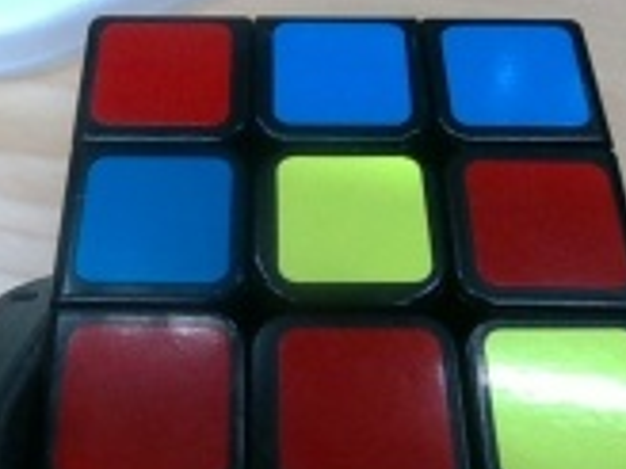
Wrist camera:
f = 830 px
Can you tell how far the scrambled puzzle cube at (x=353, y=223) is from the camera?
about 7.8 centimetres
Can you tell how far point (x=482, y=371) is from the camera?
about 7.2 centimetres
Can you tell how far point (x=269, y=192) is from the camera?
about 7.9 centimetres
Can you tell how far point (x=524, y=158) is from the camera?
about 8.3 centimetres
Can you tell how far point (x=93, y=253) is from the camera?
about 7.4 centimetres
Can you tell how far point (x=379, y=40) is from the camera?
about 9.0 centimetres
